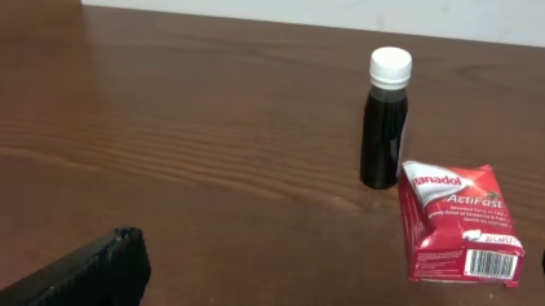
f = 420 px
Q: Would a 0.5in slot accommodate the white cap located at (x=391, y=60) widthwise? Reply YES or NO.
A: NO
